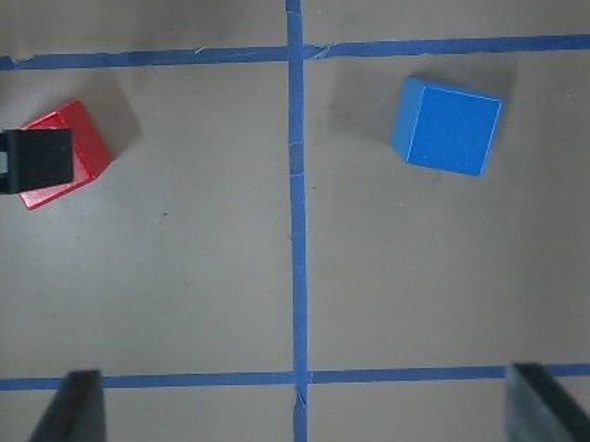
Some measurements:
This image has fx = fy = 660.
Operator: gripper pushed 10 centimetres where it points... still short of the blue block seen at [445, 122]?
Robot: yep
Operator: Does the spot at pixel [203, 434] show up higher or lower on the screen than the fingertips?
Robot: lower
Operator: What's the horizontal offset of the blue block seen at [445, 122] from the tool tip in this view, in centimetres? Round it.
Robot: right 10 centimetres
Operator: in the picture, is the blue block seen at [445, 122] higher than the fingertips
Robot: yep
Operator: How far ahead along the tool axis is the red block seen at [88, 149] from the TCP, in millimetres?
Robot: 262 millimetres
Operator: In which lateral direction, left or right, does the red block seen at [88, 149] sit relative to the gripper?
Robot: left
